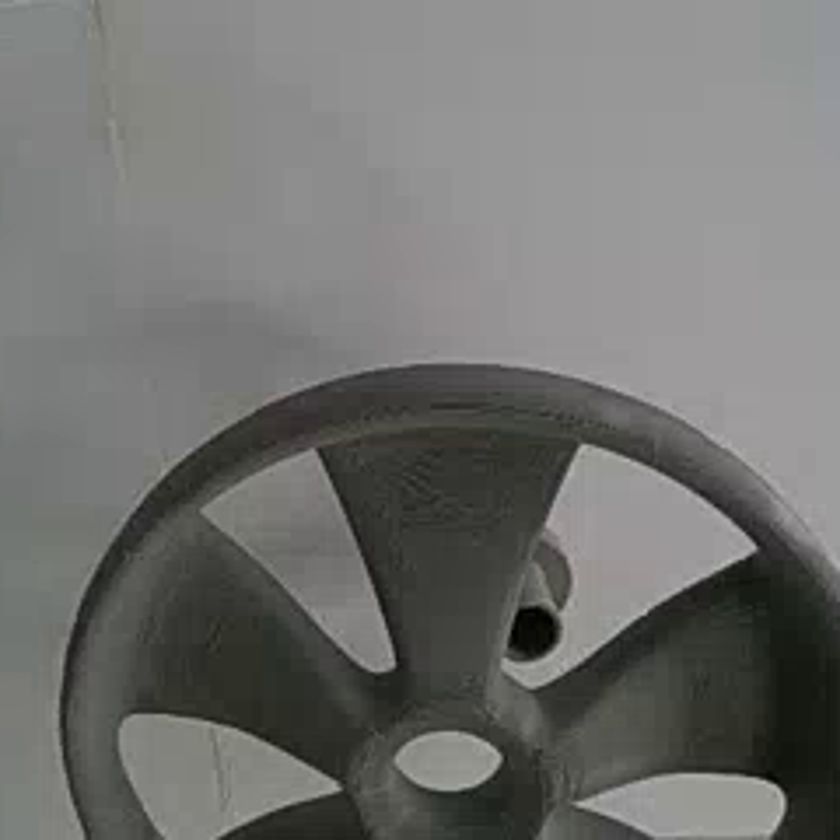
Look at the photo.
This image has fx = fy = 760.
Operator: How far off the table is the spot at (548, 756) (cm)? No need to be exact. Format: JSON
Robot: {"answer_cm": 22}
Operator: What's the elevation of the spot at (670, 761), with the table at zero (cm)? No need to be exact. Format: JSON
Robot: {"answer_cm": 21}
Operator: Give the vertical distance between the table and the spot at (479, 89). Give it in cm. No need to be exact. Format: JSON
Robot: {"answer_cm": 0}
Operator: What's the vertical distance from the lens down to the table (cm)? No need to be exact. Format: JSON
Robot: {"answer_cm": 42}
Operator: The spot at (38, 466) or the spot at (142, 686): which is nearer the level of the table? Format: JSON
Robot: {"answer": "spot at (38, 466)"}
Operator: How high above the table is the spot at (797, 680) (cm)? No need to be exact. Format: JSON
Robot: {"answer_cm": 21}
